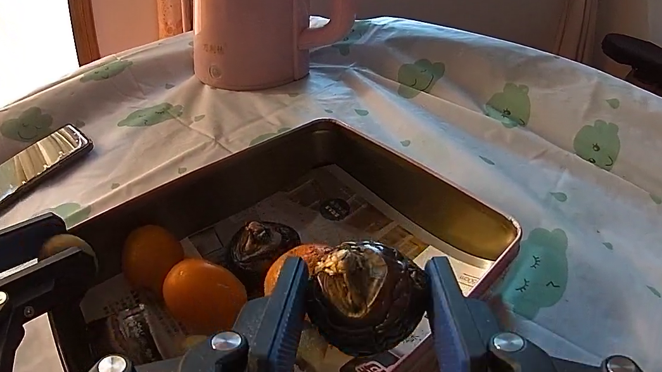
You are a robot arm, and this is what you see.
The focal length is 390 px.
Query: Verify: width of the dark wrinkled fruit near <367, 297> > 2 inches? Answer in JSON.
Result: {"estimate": false}
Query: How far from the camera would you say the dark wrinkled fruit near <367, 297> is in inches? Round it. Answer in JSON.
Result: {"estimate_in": 4}
